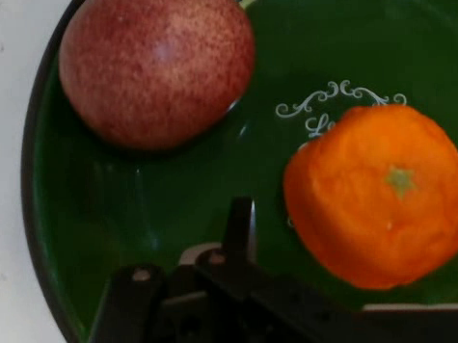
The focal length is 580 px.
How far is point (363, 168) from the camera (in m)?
0.187
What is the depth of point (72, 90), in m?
0.191
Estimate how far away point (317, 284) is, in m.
0.225
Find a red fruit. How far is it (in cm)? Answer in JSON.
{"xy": [156, 58], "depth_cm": 18.1}
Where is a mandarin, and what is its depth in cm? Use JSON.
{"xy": [380, 193], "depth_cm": 18.5}
